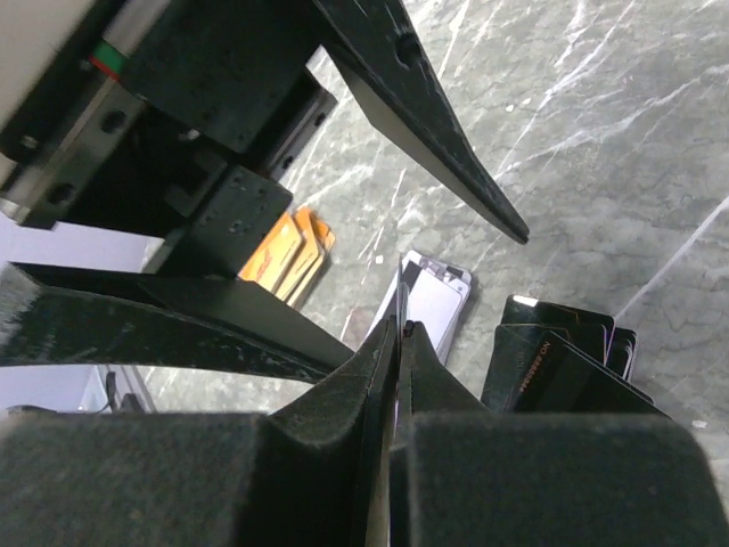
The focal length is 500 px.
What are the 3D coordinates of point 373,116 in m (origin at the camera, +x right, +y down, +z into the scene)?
(0.003, -0.051, 0.161)

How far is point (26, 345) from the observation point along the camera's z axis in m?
0.113

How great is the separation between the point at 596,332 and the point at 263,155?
143mm

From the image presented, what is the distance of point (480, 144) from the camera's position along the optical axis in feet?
0.898

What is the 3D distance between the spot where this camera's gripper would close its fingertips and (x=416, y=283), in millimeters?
130

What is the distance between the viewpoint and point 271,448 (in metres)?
0.036

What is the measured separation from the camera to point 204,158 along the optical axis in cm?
15.3

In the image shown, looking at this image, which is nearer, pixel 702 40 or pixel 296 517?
pixel 296 517

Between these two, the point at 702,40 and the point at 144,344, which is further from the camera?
the point at 702,40

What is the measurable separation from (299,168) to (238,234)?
0.268 m

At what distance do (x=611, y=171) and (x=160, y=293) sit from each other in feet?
0.604

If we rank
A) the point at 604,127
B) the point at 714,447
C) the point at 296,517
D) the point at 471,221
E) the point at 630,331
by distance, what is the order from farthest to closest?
the point at 471,221 > the point at 604,127 > the point at 630,331 > the point at 714,447 > the point at 296,517

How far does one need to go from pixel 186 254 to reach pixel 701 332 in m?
0.180

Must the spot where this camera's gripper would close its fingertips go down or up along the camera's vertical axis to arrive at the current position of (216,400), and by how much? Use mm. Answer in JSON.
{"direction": "down", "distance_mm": 95}

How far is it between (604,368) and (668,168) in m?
0.086

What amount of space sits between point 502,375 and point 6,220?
70.1 centimetres

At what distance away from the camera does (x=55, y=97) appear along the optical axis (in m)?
0.111

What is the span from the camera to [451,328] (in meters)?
0.253

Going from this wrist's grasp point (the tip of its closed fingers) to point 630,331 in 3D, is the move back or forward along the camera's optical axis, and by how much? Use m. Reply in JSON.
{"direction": "forward", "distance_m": 0.036}

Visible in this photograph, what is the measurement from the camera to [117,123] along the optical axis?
118 mm

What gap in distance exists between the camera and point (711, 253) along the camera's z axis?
6.66 inches

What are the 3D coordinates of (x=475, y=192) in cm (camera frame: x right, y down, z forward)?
(3.5, -2.6, 15.3)

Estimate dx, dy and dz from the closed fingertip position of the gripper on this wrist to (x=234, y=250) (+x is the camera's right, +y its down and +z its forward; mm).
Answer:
(-57, -26, 33)

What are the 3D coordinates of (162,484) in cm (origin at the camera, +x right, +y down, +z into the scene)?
(-1.2, 1.3, 3.2)

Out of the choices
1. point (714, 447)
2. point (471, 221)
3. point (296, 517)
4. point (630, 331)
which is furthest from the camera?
point (471, 221)

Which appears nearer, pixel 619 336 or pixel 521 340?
pixel 619 336

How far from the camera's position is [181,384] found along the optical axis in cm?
52.8
